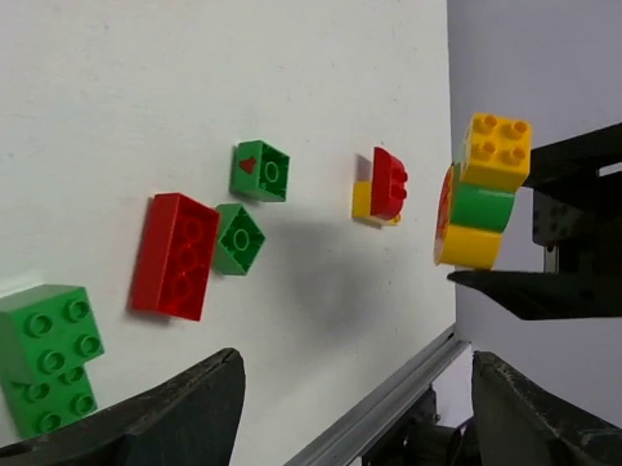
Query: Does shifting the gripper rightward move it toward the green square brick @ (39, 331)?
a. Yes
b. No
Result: b
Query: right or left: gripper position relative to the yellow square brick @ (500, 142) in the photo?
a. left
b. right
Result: a
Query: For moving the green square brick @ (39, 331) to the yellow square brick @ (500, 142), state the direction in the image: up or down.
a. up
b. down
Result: a
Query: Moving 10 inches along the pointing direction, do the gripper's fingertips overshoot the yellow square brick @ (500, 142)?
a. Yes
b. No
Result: a
